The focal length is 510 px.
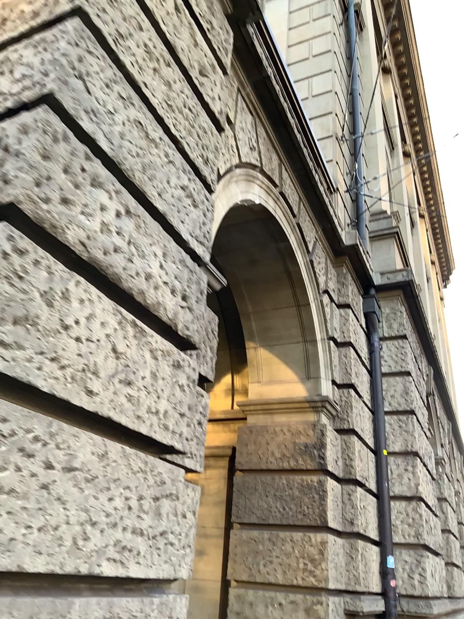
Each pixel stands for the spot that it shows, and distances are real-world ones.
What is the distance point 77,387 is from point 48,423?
7.1 inches

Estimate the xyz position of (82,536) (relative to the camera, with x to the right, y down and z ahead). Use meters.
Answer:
(-0.49, 0.76, 1.68)

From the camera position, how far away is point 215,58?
3443 mm

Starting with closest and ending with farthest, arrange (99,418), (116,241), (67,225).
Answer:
(67,225) → (99,418) → (116,241)

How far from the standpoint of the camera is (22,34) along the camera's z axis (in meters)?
2.21

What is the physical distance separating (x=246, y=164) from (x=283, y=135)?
892mm

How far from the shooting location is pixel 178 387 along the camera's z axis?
7.98 ft

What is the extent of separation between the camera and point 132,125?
2.32 metres

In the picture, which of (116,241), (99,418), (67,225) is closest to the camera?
(67,225)

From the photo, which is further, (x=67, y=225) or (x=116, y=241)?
(x=116, y=241)

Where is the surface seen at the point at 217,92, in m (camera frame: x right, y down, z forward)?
(-0.09, -1.40, 3.41)

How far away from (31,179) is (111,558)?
1331mm

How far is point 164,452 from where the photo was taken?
2.38 m

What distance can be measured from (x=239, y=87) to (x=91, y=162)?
2651 millimetres

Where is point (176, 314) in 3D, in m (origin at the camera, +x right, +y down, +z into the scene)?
(-0.26, 0.05, 2.44)

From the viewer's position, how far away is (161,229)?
2434mm

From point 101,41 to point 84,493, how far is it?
1833 millimetres

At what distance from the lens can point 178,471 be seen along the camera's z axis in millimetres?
2373

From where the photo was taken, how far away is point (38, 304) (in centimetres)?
165

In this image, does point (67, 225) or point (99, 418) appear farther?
point (99, 418)

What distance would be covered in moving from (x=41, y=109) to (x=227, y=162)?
2.02 meters

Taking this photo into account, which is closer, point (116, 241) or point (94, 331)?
point (94, 331)

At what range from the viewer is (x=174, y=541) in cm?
215
